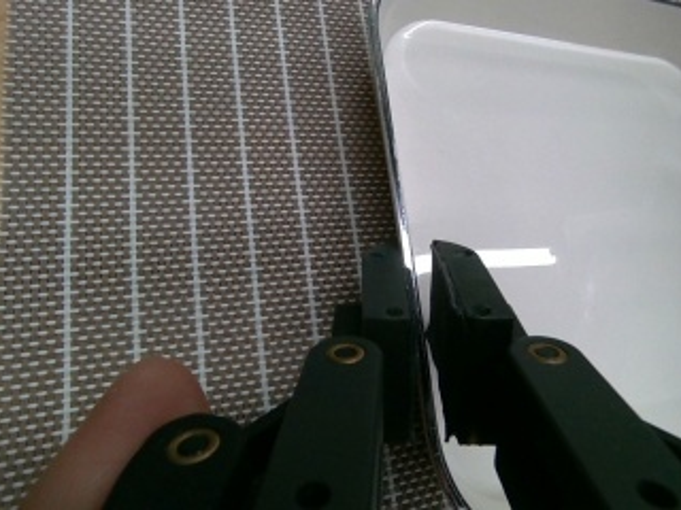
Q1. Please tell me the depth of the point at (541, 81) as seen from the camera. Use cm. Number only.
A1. 14.2

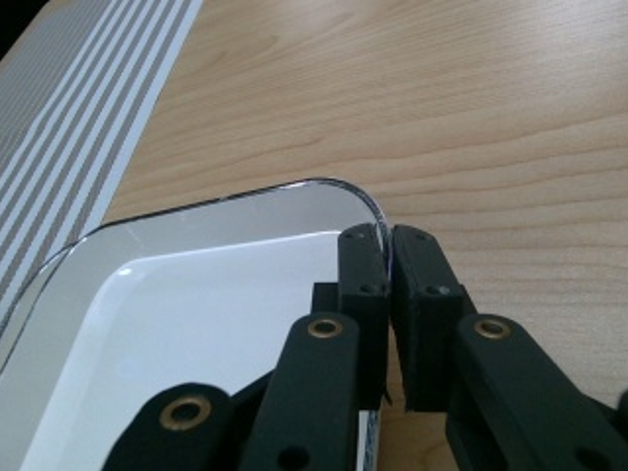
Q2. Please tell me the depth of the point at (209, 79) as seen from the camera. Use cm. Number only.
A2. 28.0

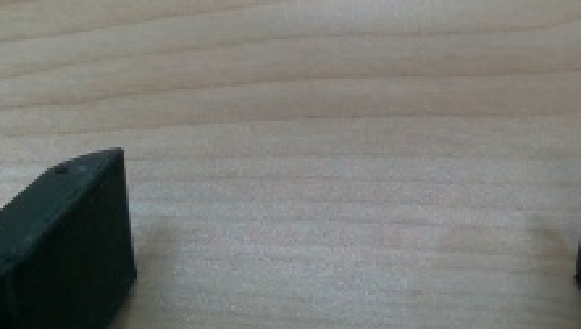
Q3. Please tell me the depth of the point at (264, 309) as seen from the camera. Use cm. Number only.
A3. 10.0

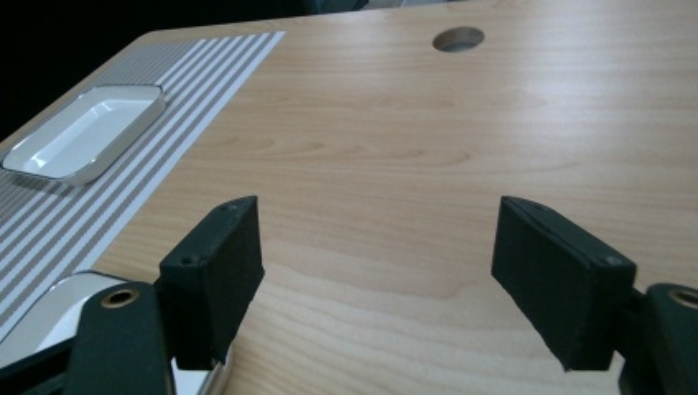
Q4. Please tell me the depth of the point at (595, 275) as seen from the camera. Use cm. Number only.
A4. 6.4

